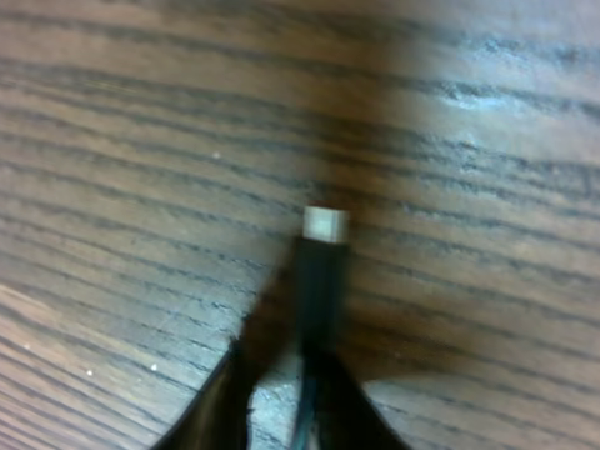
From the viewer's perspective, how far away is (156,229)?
0.093 metres

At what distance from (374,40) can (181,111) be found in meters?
0.041

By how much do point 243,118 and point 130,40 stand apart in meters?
0.028

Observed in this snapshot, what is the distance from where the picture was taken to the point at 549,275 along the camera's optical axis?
0.083m

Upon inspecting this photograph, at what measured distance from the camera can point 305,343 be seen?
0.095m

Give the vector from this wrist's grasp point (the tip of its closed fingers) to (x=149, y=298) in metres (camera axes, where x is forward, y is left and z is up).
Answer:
(0.004, 0.035, 0.017)

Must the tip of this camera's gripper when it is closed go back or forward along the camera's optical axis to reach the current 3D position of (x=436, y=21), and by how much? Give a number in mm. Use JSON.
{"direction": "back", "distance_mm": 21}

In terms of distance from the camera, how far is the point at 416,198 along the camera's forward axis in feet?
0.272

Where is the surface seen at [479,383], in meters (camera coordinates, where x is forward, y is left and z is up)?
(0.092, -0.040, -0.036)

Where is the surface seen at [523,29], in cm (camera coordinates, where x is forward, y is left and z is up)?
(7.2, -4.0, 3.5)

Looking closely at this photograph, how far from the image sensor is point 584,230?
0.080 meters

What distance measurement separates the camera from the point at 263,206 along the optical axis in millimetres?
88

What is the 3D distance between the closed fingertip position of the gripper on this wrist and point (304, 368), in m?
0.003

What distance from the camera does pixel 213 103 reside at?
0.274 feet

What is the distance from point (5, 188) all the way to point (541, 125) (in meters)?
0.119

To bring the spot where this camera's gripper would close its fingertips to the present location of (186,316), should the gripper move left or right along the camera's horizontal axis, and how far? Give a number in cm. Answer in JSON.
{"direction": "left", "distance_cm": 2.6}

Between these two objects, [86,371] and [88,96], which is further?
[86,371]

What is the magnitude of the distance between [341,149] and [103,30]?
55 mm

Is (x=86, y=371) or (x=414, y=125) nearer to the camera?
(x=414, y=125)

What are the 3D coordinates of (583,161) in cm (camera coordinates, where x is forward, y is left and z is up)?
(7.6, -5.3, 1.2)

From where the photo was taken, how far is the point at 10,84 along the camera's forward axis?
0.292 ft

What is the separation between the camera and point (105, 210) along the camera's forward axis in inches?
3.70

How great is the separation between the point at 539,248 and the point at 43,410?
135mm
